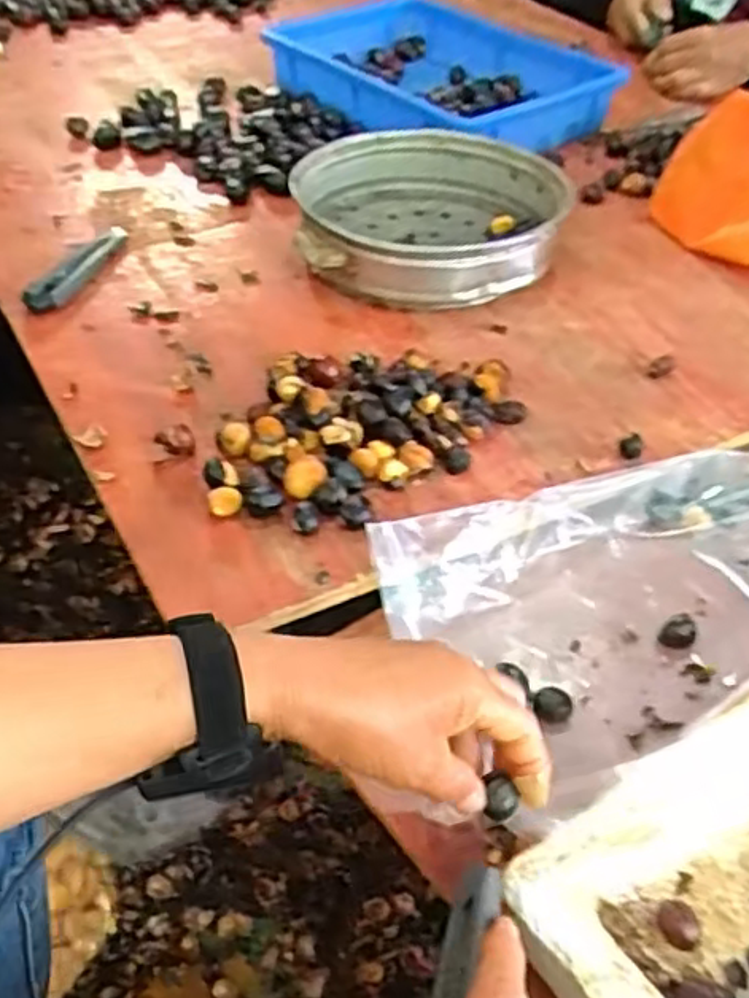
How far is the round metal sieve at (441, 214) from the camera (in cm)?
81.5
